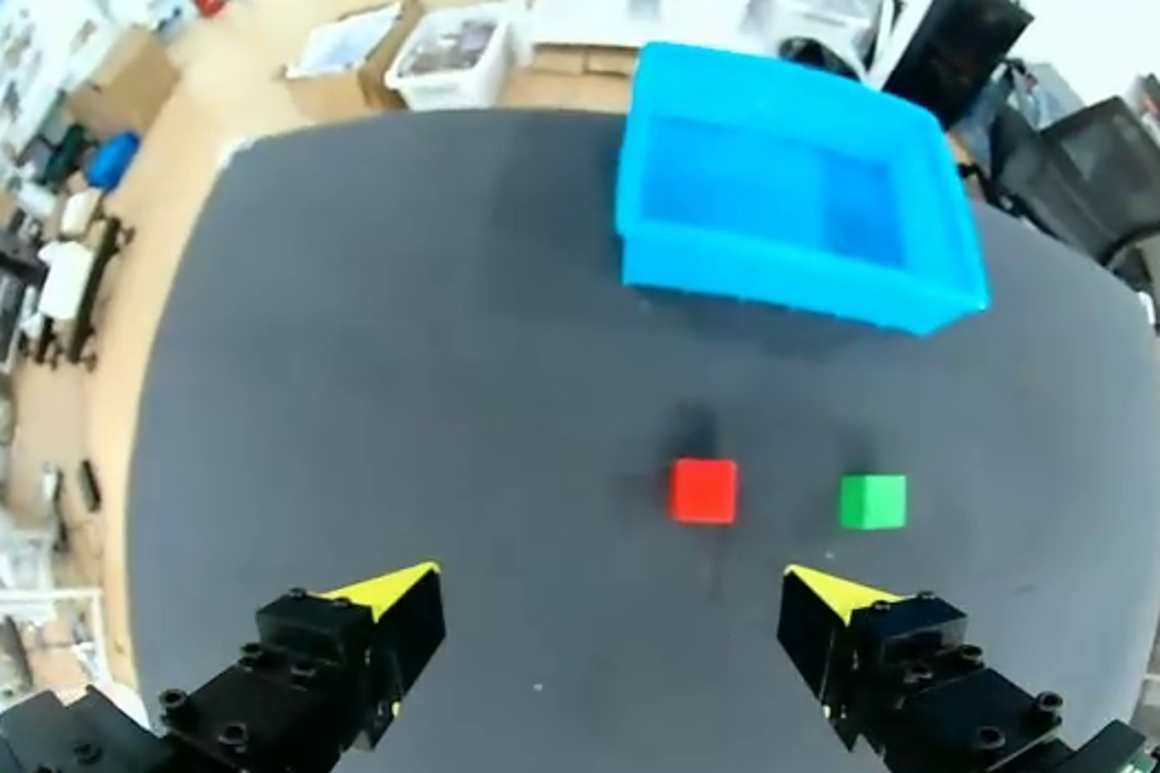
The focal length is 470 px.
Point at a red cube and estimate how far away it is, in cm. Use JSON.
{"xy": [702, 490], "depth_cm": 22.9}
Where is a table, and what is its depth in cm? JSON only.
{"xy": [439, 368], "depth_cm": 26.5}
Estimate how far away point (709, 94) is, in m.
0.279
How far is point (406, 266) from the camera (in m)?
0.278
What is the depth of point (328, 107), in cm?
104.5
